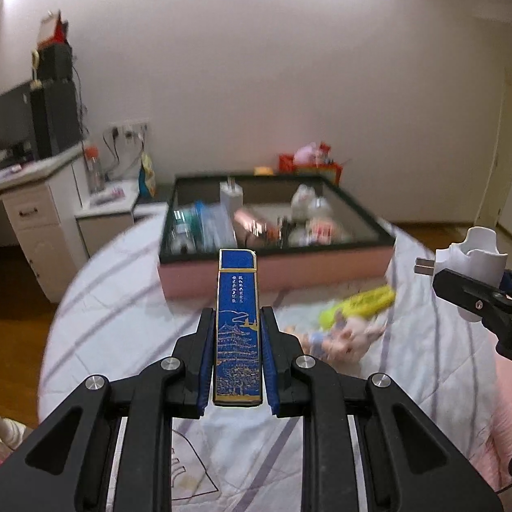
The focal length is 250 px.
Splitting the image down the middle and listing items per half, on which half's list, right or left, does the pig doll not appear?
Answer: left
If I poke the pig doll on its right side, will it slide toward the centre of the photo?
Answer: yes
